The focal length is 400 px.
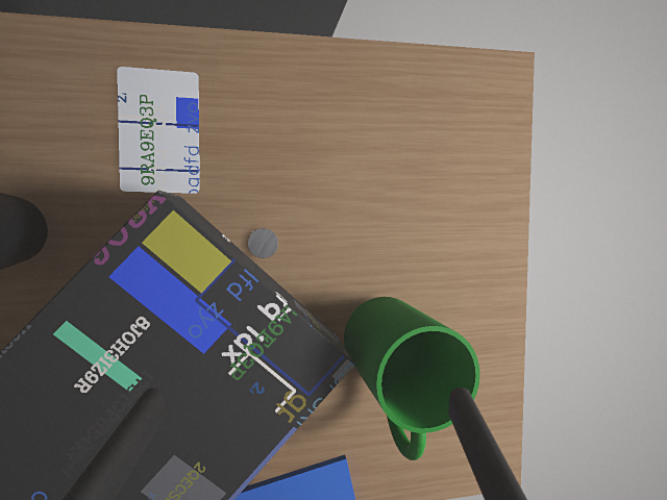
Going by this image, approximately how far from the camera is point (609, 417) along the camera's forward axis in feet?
4.12

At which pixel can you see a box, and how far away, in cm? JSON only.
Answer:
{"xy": [174, 344], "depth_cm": 23.7}

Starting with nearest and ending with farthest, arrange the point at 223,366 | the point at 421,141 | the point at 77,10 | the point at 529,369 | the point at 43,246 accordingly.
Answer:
the point at 223,366 < the point at 43,246 < the point at 421,141 < the point at 77,10 < the point at 529,369

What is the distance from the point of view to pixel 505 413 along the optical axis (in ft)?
1.19

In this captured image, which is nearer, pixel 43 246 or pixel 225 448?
pixel 225 448

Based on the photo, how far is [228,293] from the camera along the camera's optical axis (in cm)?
24.1

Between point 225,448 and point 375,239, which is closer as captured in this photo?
point 225,448

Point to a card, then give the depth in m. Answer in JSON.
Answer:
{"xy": [158, 130], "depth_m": 0.289}

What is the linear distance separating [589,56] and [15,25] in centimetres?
134.1

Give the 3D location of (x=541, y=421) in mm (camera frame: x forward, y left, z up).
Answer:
(1212, -622, -513)

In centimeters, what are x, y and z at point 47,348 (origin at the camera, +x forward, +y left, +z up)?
(22.4, 15.9, -5.5)

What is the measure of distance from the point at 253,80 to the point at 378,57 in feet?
0.32

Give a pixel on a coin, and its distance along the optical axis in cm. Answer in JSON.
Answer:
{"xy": [263, 243], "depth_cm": 30.8}

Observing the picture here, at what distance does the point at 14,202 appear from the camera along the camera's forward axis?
250 mm

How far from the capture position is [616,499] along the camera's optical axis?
4.227 feet

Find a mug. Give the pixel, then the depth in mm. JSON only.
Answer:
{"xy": [410, 367], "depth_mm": 329}

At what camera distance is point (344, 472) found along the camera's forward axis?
0.33 metres

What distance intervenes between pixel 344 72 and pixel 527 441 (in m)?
1.28

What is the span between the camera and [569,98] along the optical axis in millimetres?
1143

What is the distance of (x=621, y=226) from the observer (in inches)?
47.62

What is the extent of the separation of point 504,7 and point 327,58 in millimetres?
1036
